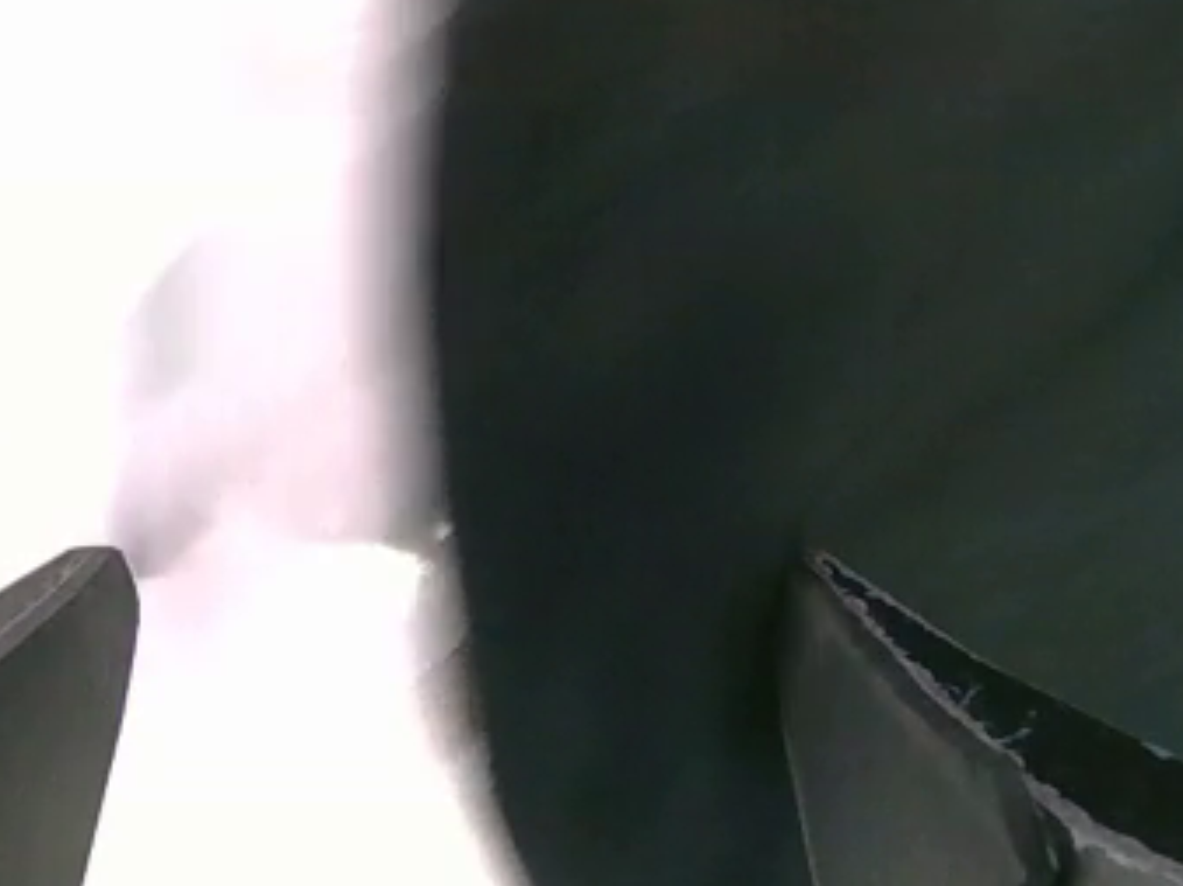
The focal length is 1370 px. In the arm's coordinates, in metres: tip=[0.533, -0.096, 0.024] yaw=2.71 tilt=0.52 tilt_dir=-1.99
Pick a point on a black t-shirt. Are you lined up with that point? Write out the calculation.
Black t-shirt: pixel (1062, 26)
Spot straight below the gripper: (450, 553)
Gap right in the picture ≈ 0.057 m
Gap up in the picture ≈ 0.059 m
Picture right, in the arm's axes = (cos(yaw), sin(yaw)) = (cos(2.71), sin(2.71)) = (-0.908, 0.418)
Picture up, in the arm's axes = (-sin(yaw), cos(yaw)) = (-0.418, -0.908)
Move = gap right × picture right + gap up × picture up = 0.057 × (-0.908, 0.418) + 0.059 × (-0.418, -0.908) = (-0.076, -0.030) m
Goal = tip + move = (0.533, -0.096) + (-0.076, -0.030) = (0.457, -0.126) m
Length of the move = √((-0.076)² + (-0.030)²) = 0.082 m
Lined up (within 0.02 m)? 0.082 ≥ 0.02, so no
